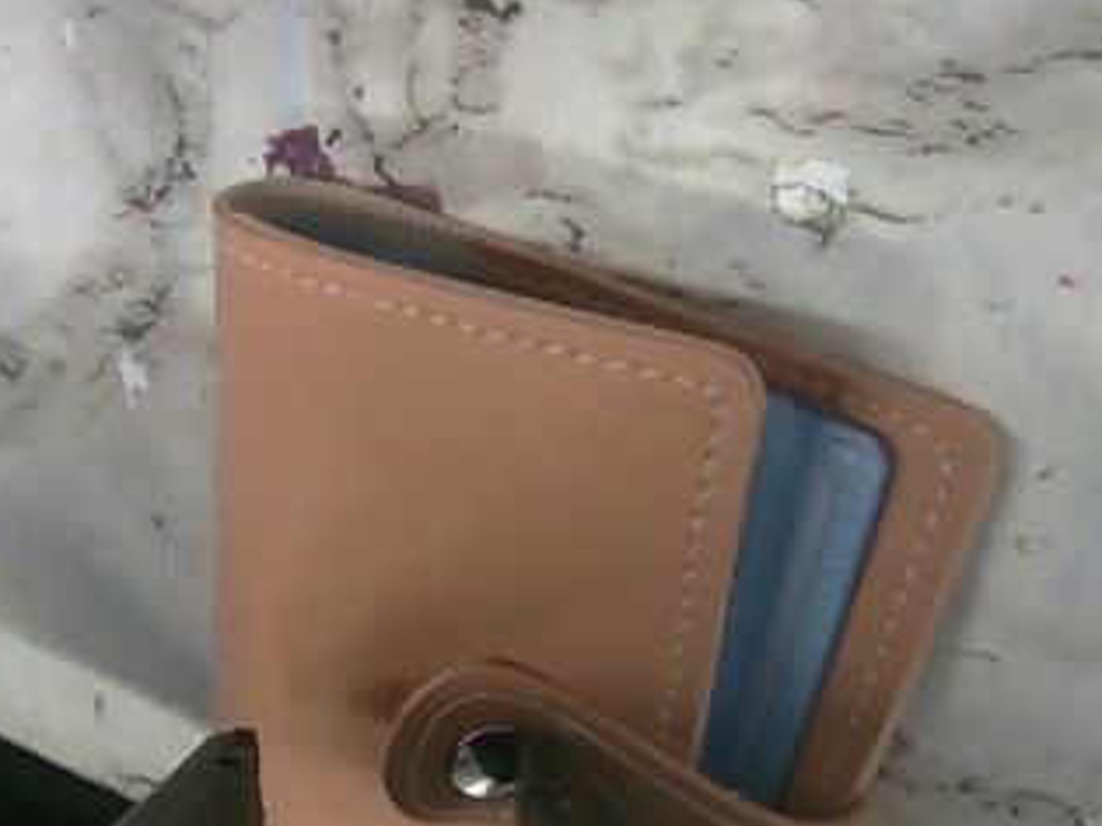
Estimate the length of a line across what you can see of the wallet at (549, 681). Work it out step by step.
Real span ~ 7.6 cm
Opposite edges: (220, 565), (869, 794)
Span in pixels = sqrt((869 - 220)**2 + (794 - 565)**2) = 688 px
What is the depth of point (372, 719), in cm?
15.9
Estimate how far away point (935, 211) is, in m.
0.120
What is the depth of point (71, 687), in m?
0.233
